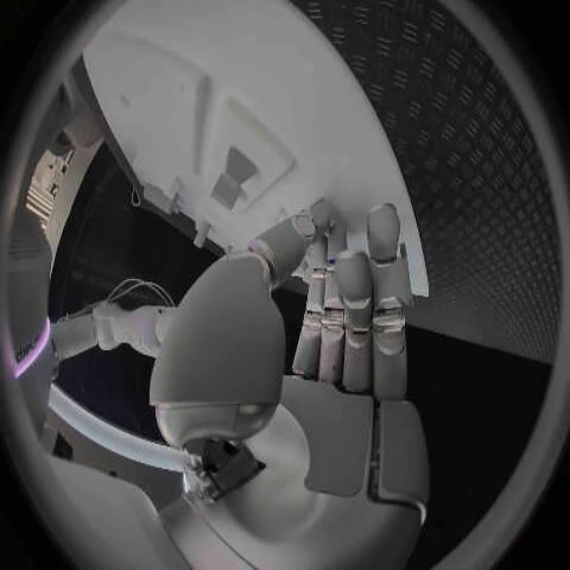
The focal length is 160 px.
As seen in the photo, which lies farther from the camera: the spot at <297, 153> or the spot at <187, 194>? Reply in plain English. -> Of the spot at <297, 153> and the spot at <187, 194>, the more remote from the camera is the spot at <187, 194>.
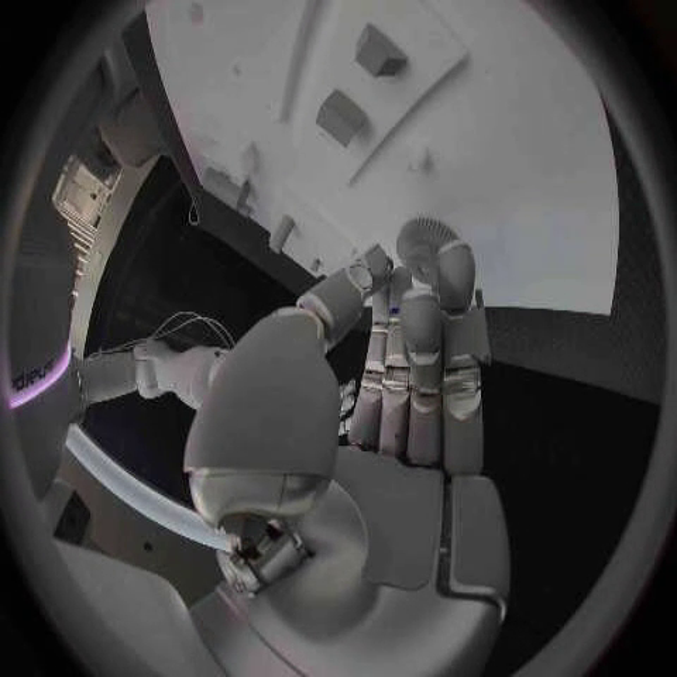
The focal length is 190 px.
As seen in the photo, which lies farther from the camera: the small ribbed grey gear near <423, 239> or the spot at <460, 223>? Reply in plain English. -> Of the small ribbed grey gear near <423, 239> and the spot at <460, 223>, the more remote from the camera is the small ribbed grey gear near <423, 239>.
